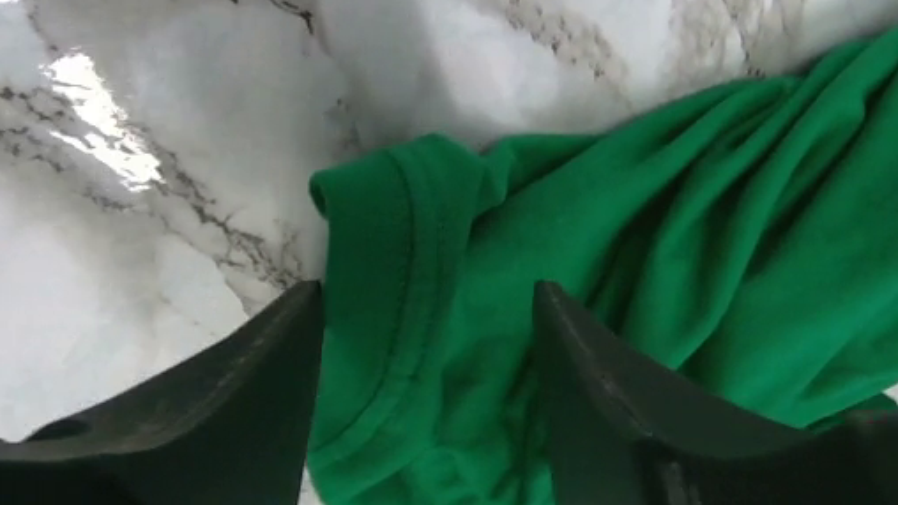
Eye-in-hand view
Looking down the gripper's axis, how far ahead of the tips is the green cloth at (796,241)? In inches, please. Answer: Approximately 0.9 in
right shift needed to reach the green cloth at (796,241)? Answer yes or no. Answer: Yes
